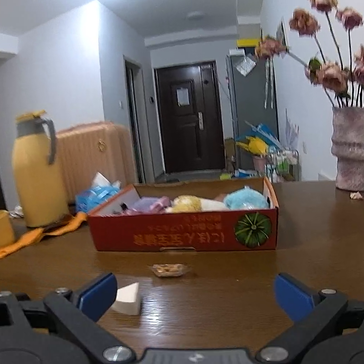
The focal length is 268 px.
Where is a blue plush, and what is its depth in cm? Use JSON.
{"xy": [245, 199], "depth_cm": 49.3}
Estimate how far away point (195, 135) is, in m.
4.906
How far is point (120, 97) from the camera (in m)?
3.241
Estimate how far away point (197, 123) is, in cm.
483.3
